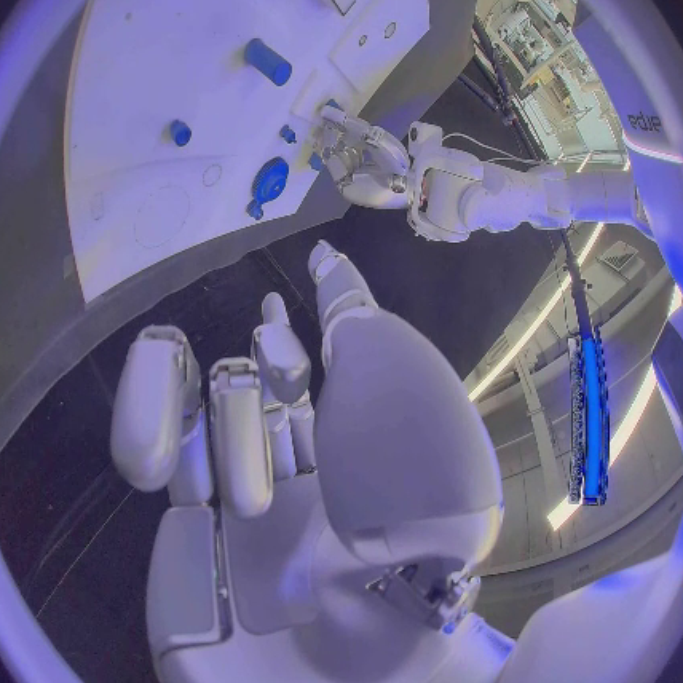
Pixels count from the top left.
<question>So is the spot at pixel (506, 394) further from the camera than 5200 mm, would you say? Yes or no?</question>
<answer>no</answer>
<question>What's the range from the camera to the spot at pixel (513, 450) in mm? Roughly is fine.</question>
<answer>2088 mm</answer>
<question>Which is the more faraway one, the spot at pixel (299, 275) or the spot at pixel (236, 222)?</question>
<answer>the spot at pixel (299, 275)</answer>
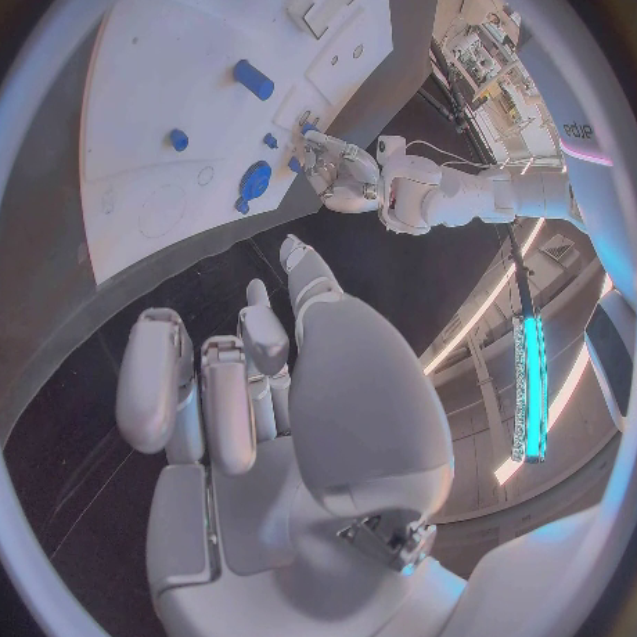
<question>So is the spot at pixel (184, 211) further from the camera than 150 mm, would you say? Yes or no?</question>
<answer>yes</answer>
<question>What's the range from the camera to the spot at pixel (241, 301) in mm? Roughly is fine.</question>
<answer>779 mm</answer>
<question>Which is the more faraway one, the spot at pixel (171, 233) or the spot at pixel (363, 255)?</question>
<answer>the spot at pixel (363, 255)</answer>
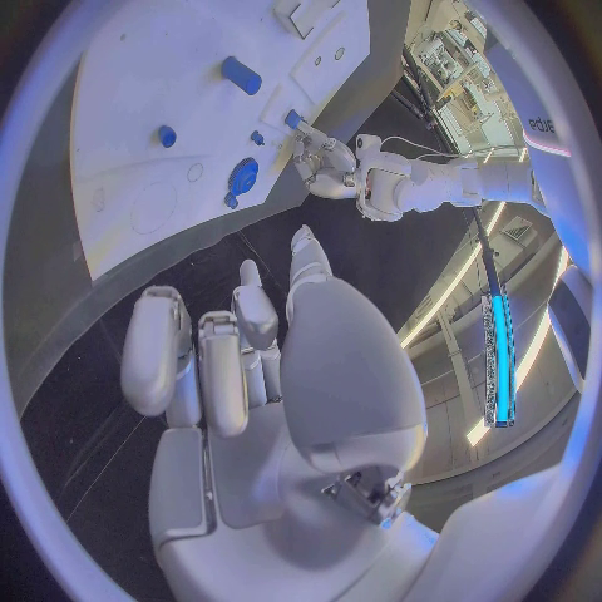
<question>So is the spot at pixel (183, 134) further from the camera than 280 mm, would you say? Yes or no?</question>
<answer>no</answer>
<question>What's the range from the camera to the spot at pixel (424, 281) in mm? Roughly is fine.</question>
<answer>1054 mm</answer>
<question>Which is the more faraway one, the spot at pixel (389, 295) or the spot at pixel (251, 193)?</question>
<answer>the spot at pixel (389, 295)</answer>
